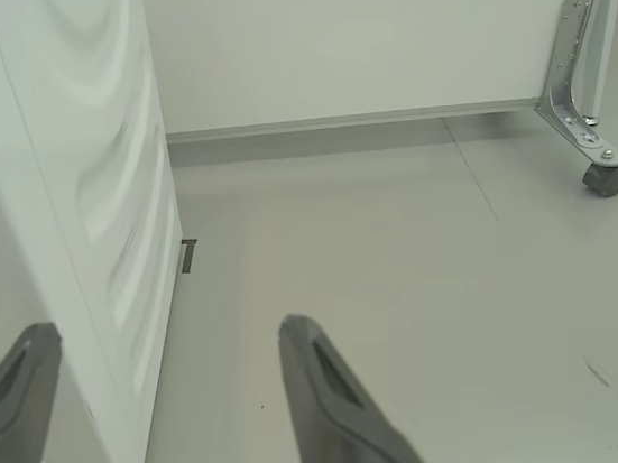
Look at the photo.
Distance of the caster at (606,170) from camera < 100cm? Yes
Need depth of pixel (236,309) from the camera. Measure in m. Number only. 0.695
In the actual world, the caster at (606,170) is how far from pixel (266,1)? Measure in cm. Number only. 51.1
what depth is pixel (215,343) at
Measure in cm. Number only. 65.2
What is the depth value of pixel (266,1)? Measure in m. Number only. 0.792
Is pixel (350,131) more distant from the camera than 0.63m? Yes
